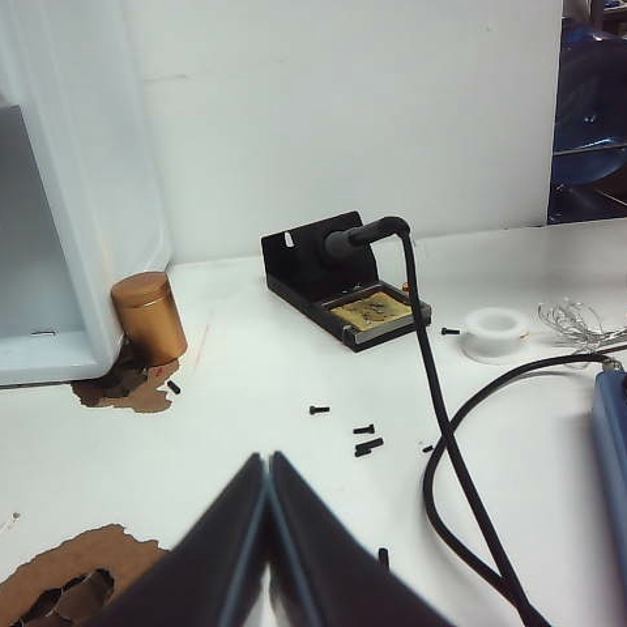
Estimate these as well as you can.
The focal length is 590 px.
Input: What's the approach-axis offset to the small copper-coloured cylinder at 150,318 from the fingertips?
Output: The forward offset of the small copper-coloured cylinder at 150,318 from the gripper's fingertips along the tool axis is 335 millimeters.
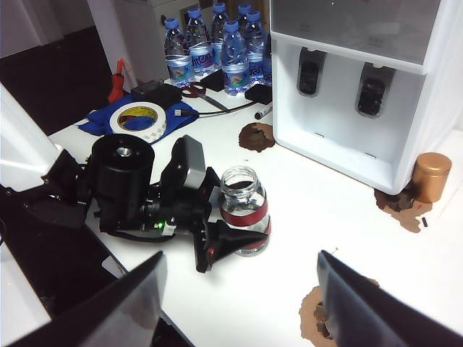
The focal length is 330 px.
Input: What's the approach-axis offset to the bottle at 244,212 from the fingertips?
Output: The forward offset of the bottle at 244,212 from the gripper's fingertips along the tool axis is 259 millimeters.
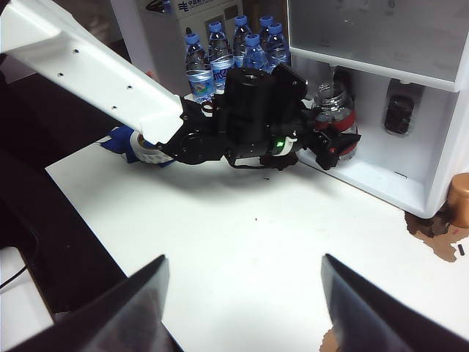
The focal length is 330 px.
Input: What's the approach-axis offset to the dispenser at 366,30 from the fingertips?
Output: The forward offset of the dispenser at 366,30 from the gripper's fingertips along the tool axis is 361 millimeters.
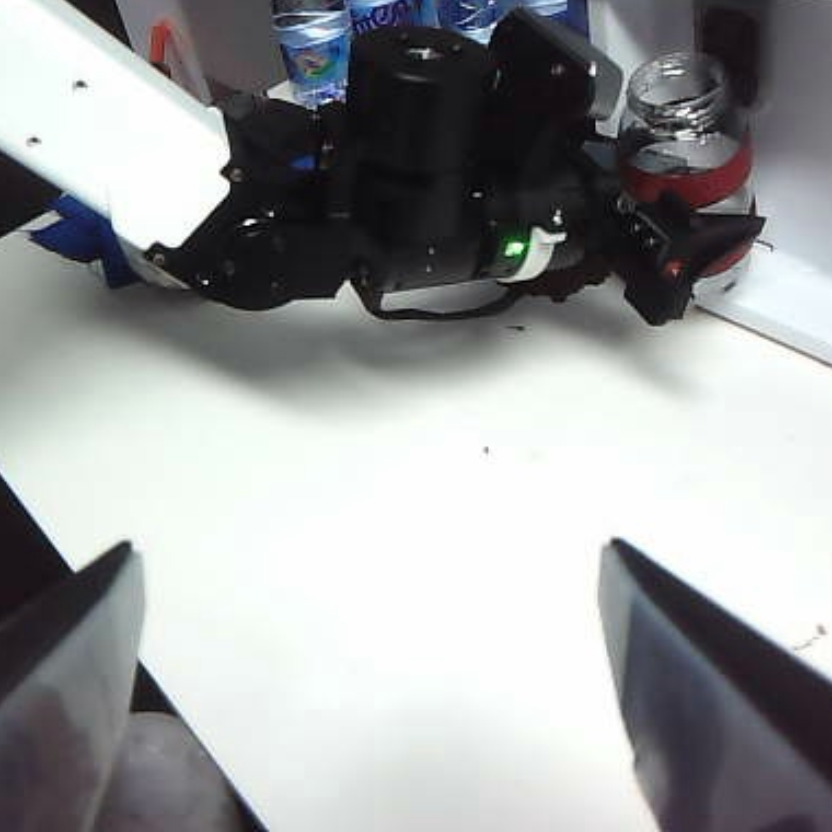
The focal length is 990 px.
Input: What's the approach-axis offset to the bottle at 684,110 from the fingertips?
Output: The forward offset of the bottle at 684,110 from the gripper's fingertips along the tool axis is 392 millimeters.
